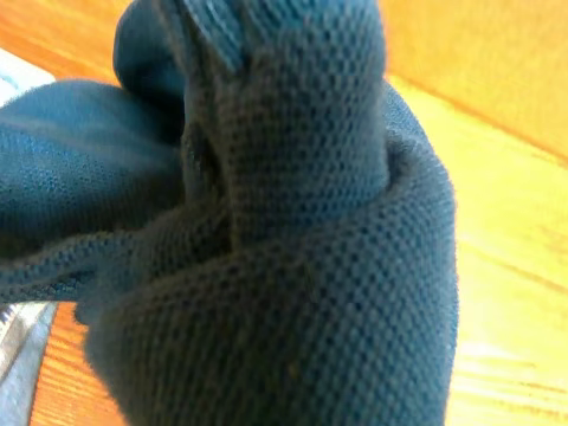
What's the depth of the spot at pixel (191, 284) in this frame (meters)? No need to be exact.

Roughly 0.06 meters from the viewpoint.

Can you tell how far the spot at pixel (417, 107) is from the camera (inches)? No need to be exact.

17 inches from the camera.

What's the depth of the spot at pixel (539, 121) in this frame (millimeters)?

Somewhere near 424 millimeters.

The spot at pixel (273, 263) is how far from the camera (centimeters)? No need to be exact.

6 centimeters.

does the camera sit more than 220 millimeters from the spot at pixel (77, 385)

Yes

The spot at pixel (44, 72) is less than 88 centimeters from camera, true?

Yes

